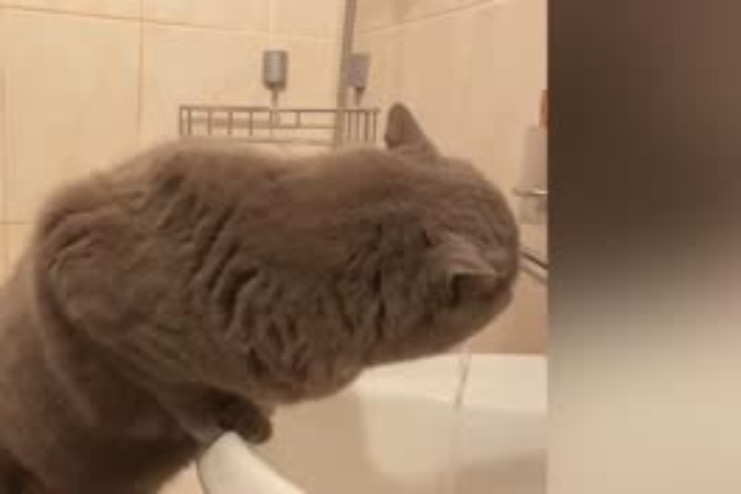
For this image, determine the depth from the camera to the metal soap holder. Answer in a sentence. In camera coordinates, the metal soap holder has a depth of 2.13 metres.
